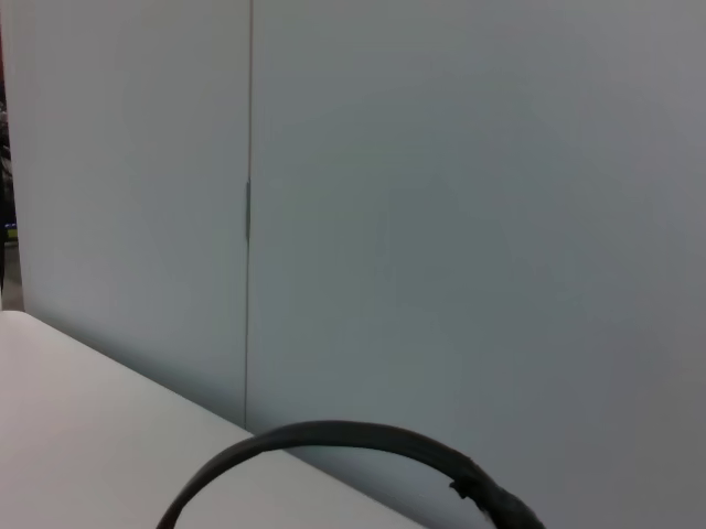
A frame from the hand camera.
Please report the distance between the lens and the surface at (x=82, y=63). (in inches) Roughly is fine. It's about 25 in away.
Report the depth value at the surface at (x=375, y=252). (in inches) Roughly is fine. The camera is 18 in from the surface at (x=375, y=252).
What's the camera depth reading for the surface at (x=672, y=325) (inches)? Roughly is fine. Roughly 13 in from the viewpoint.
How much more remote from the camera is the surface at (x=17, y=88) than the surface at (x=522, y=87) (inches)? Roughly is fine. About 14 in.
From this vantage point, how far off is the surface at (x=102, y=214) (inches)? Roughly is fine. Somewhere near 26 in.
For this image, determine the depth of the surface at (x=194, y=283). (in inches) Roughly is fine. About 23 in from the camera.
